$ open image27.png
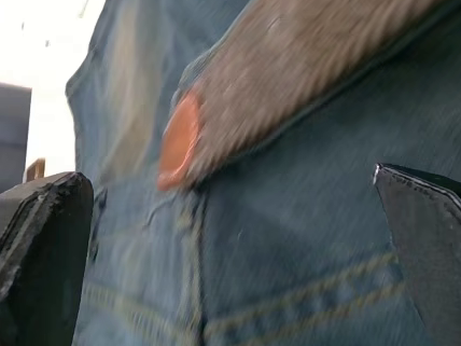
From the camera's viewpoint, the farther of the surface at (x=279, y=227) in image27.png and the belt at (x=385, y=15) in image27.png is the surface at (x=279, y=227) in image27.png.
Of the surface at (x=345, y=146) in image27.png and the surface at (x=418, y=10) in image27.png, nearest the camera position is the surface at (x=418, y=10) in image27.png.
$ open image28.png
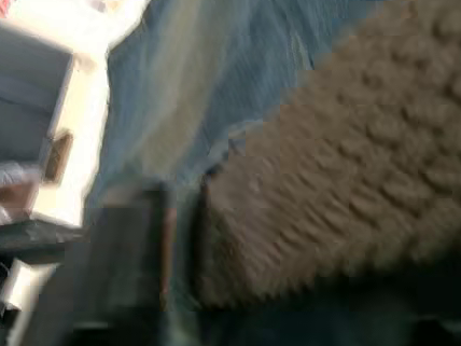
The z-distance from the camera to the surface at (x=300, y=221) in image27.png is 12.7 centimetres.
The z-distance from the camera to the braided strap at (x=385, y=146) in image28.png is 6.5 centimetres.
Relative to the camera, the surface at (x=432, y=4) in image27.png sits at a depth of 8.8 centimetres.
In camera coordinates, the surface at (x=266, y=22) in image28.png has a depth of 14.6 centimetres.
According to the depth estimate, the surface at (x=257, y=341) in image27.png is 12.8 centimetres from the camera.
